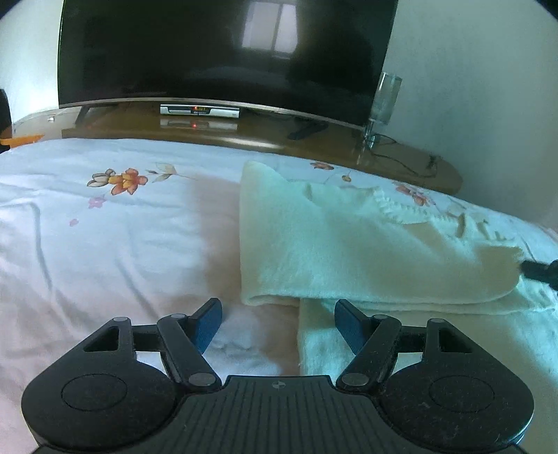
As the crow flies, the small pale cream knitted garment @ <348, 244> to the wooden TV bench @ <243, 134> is 64.5 cm.
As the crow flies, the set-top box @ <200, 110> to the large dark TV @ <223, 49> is 21.5 cm.
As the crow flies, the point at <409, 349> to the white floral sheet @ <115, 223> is 21.4 cm.
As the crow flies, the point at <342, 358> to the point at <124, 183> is 25.0 cm.
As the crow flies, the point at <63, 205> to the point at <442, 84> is 123.8 cm.
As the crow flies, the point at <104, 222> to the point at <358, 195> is 26.5 cm.
